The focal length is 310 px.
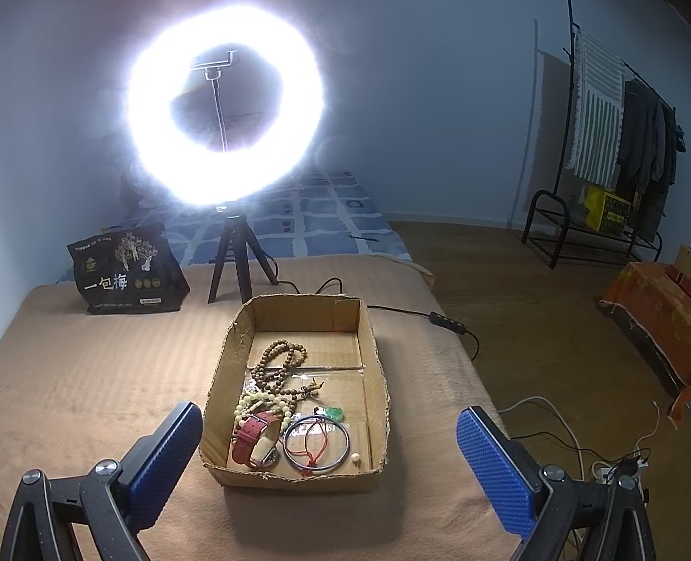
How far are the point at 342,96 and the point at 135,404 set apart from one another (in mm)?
1654

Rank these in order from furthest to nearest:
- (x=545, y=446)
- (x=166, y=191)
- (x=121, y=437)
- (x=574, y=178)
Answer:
(x=574, y=178), (x=166, y=191), (x=545, y=446), (x=121, y=437)

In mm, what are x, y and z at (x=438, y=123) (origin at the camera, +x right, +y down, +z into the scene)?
(548, -928, 1576)

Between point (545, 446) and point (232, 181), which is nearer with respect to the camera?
point (232, 181)

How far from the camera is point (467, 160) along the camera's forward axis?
170.9cm

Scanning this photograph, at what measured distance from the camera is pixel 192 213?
974mm

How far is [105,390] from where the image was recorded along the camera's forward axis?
0.325 metres

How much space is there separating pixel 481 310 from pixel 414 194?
0.938 meters

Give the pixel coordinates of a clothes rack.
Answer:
(569, 92)

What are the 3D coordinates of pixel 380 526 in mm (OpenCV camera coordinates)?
(37, 231, 223)

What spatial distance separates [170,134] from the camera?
0.357m

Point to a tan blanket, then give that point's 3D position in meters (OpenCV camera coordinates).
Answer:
[74,392], at (-0.413, 0.158, 0.307)

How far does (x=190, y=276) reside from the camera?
59.7cm

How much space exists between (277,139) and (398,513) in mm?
458

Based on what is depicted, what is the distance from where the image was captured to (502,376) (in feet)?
2.696

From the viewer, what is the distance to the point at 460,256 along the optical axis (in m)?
1.520

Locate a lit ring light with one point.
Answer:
[223,101]

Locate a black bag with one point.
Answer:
(126, 271)

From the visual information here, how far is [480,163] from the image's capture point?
5.651 feet

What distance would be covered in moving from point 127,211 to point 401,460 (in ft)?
4.366

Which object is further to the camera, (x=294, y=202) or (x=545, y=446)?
(x=294, y=202)

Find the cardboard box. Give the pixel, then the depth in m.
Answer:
[223,362], 0.329 m
